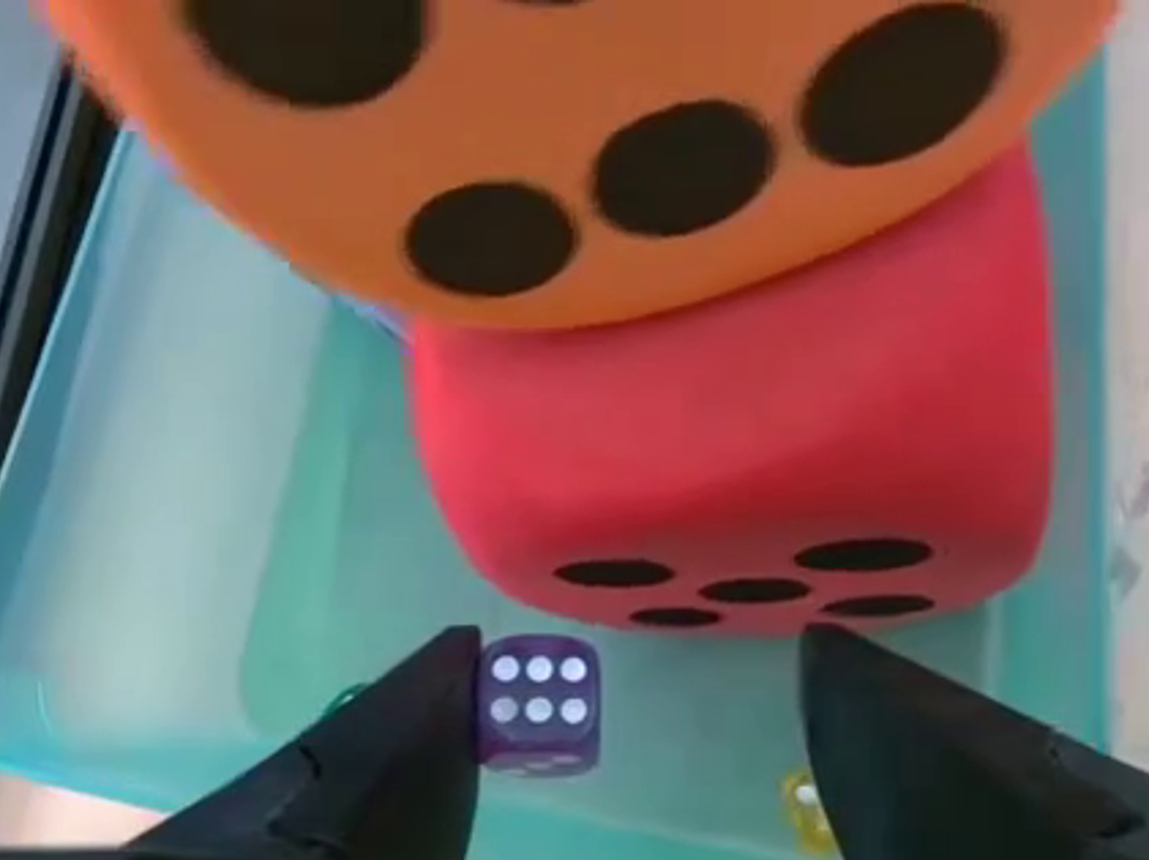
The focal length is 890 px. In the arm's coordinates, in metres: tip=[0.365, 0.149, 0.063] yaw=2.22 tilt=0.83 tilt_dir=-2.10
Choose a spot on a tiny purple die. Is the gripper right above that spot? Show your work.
Tiny purple die: pixel (539, 703)
Where the gripper would land: (750, 729)
Gap right in the image: about -0.008 m
Gap up in the image: about -0.008 m (as if seen from straight overhead; perspective puts the point's pixel above the landing spot)
Image right, in the arm's axes = (cos(yaw), sin(yaw)) = (cos(2.22), sin(2.22)) = (-0.605, 0.797)
Image up, in the arm's axes = (-sin(yaw), cos(yaw)) = (-0.797, -0.605)
Move = gap right * image right + gap up * image up = -0.008 * (-0.605, 0.797) + (-0.008) * (-0.797, -0.605) = (0.011, -0.002) m
New position = tip + move = (0.365, 0.149) + (0.011, -0.002) = (0.376, 0.147) m
Distance to move = sqrt(0.011^2 + (-0.002)^2) = 0.011 m
Lined up (within 0.02 m)? 0.011 < 0.02, so yes
